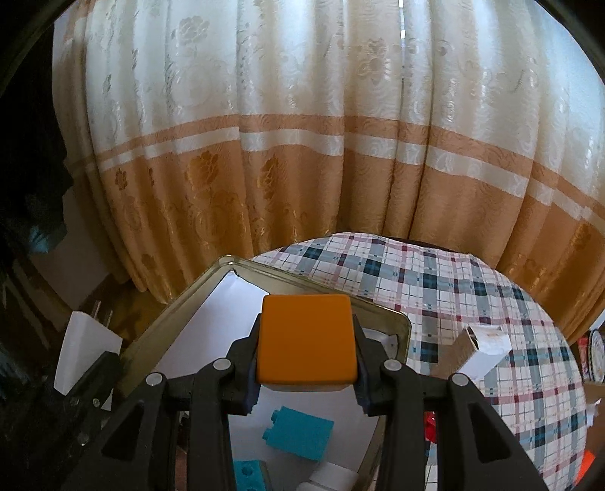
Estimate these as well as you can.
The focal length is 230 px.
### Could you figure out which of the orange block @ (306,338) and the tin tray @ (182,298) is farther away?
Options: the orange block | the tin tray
the tin tray

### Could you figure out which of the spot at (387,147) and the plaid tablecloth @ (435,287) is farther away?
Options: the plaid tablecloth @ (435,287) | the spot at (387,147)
the spot at (387,147)

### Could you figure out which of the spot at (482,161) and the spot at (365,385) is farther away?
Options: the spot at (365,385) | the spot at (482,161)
the spot at (482,161)

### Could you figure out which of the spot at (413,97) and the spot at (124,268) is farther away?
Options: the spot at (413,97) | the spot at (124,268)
the spot at (124,268)

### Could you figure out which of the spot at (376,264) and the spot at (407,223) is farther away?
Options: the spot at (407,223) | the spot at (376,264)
the spot at (407,223)

